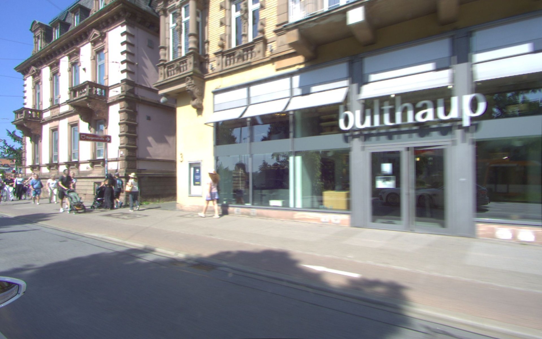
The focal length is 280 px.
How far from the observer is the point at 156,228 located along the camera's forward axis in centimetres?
803

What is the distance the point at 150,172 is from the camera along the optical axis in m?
16.0

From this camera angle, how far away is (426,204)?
37.7ft

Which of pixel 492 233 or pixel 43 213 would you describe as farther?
pixel 43 213

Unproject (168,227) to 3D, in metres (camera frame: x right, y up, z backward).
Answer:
(-3.05, -1.51, -8.22)

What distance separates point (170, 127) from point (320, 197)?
36.6 ft

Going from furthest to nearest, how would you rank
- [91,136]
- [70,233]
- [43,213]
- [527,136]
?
[91,136] > [43,213] > [70,233] > [527,136]

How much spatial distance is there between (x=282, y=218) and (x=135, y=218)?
17.6ft

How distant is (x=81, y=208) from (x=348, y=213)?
1088cm

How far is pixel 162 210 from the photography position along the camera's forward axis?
1194 centimetres

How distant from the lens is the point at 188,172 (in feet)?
39.3

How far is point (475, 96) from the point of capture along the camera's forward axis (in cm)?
623

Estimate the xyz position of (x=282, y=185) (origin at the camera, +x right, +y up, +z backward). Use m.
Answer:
(0.61, -0.58, -15.73)

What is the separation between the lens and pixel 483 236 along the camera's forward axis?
6325mm

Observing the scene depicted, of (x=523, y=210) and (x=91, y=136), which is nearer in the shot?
(x=523, y=210)

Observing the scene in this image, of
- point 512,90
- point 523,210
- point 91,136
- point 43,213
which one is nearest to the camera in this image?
point 512,90

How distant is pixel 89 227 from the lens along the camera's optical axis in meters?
8.39

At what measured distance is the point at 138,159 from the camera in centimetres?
1535

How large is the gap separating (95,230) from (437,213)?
1188 centimetres

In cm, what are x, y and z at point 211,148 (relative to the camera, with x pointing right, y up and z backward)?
(-241, 102, -1125)

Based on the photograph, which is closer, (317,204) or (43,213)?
(317,204)

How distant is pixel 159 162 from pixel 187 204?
5.73m

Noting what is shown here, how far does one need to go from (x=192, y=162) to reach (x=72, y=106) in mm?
12521
